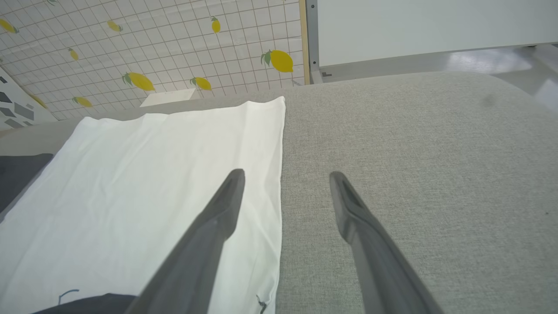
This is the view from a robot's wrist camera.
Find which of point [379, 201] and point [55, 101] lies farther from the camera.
Point [55, 101].

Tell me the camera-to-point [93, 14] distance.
26.3 inches.

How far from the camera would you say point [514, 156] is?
8.3 inches.

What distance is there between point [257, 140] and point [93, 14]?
33.1 inches.

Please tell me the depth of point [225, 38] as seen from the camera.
28.3 inches.

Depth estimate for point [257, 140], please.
10.4 inches.

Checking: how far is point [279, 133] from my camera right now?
10.4 inches.

